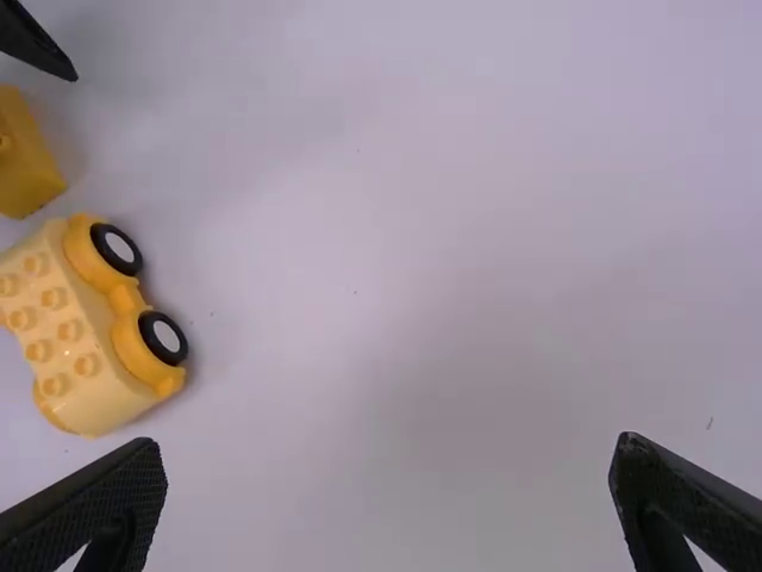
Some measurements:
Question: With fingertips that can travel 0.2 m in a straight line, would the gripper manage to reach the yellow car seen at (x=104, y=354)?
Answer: Yes.

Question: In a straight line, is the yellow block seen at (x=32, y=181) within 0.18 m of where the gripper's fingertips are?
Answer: No.

